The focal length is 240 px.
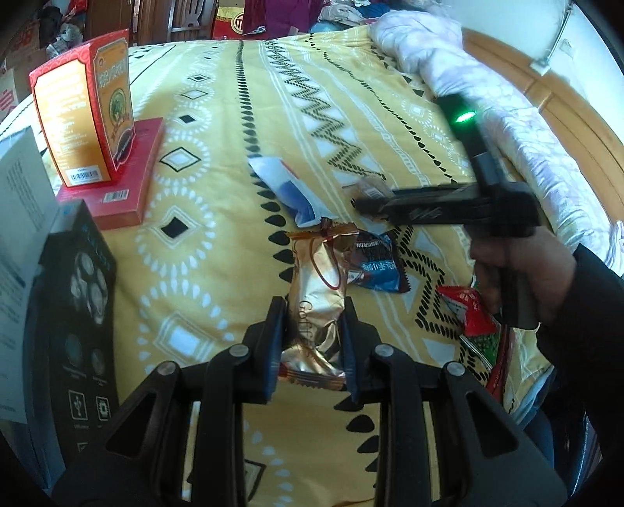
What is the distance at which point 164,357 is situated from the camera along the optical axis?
0.422 ft

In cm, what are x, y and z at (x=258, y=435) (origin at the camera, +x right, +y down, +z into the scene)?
(-3.1, 11.8, 11.5)

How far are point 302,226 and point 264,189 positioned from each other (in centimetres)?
6.1

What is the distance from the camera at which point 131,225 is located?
0.171 metres

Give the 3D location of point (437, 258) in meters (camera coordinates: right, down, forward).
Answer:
(0.147, 0.011, 0.244)

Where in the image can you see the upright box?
[84, 113]

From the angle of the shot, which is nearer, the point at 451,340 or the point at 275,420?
the point at 275,420

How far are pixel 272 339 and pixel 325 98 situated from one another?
0.484 meters

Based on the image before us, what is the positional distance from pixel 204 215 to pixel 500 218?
0.238 meters

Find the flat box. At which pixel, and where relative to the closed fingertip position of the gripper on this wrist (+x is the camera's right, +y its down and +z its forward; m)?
(117, 183), offset (-0.186, -0.098, 0.043)

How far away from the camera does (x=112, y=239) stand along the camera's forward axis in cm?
15.9

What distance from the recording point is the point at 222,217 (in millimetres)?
203

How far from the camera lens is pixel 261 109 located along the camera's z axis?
1.106ft

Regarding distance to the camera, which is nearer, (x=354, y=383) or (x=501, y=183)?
(x=354, y=383)

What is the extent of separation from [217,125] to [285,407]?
332mm

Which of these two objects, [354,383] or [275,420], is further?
[275,420]

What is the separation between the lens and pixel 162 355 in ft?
0.423

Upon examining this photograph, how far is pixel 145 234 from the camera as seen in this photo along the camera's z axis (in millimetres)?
172

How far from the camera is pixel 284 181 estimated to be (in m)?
0.227
